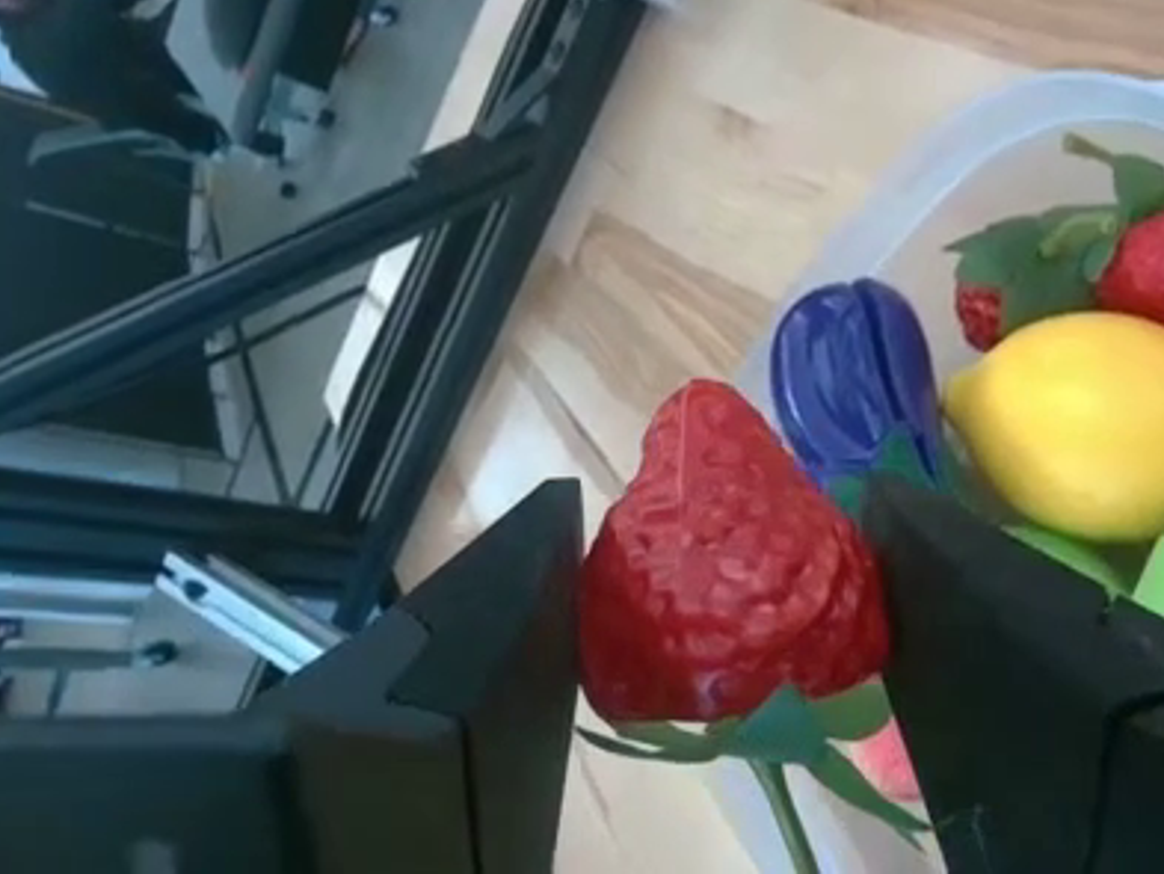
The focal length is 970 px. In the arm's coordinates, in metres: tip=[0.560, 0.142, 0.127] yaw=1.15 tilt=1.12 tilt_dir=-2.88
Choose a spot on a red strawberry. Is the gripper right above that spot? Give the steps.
Red strawberry: at (730, 596)
Going straight down, the gripper lands at: (725, 511)
Gap right in the image: about 0.010 m
Gap up in the image: about -0.012 m
Image right, in the arm's axes = (cos(yaw), sin(yaw)) = (cos(1.15), sin(1.15)) = (0.408, 0.913)
Image up, in the arm's axes = (-sin(yaw), cos(yaw)) = (-0.913, 0.408)
Move = gap right * image right + gap up * image up = 0.010 * (0.408, 0.913) + (-0.012) * (-0.913, 0.408) = (0.015, 0.004) m
Goal = tip + move = (0.560, 0.142) + (0.015, 0.004) = (0.575, 0.146) m
Distance to move = sqrt(0.015^2 + 0.004^2) = 0.016 m
Lined up (within 0.02 m)? 0.016 < 0.02, so yes
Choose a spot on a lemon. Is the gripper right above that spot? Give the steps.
Lemon: at (1097, 410)
Going straight down, the gripper lands at: (725, 511)
Gap right in the image: about 0.003 m
Gap up in the image: about 0.031 m
Image right, in the arm's axes = (cos(yaw), sin(yaw)) = (cos(1.15), sin(1.15)) = (0.408, 0.913)
Image up, in the arm's axes = (-sin(yaw), cos(yaw)) = (-0.913, 0.408)
Move = gap right * image right + gap up * image up = 0.003 * (0.408, 0.913) + 0.031 * (-0.913, 0.408) = (-0.027, 0.015) m
Goal = tip + move = (0.560, 0.142) + (-0.027, 0.015) = (0.533, 0.157) m
Distance to move = sqrt((-0.027)^2 + 0.015^2) = 0.031 m
Lined up (within 0.02 m)? 0.031 >= 0.02, so no
